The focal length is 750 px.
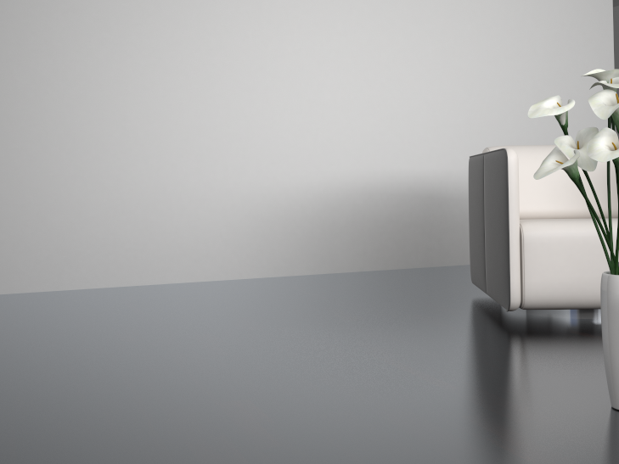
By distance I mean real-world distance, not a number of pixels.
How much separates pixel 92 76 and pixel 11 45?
41 cm

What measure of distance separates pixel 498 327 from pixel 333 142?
2.03 m

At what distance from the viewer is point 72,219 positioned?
397 cm

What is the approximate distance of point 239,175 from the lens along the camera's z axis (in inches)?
169

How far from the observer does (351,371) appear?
2.15 metres

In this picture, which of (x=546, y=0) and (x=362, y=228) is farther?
(x=546, y=0)

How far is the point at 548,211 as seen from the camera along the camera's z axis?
3.27 meters

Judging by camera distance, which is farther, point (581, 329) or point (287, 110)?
point (287, 110)

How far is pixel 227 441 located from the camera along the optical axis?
1.60 m

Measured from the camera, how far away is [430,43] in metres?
4.70

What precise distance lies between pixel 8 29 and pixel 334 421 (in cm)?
299

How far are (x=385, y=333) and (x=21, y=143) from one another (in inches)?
88.5

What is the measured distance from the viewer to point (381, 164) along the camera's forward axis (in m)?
4.61

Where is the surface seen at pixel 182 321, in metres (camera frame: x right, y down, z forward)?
(-0.50, 0.35, 3.01)

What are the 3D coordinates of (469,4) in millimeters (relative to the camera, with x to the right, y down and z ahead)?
(1056, -1503, 4789)

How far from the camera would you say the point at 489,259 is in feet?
10.1

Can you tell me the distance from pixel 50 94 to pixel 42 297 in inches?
40.7

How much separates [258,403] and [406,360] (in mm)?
581

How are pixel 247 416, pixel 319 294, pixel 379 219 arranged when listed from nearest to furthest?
pixel 247 416 < pixel 319 294 < pixel 379 219

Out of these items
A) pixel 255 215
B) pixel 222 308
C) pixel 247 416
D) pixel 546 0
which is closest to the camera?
pixel 247 416

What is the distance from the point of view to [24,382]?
6.96ft

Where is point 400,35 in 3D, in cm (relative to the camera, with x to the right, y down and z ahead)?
(57, -124, 461)
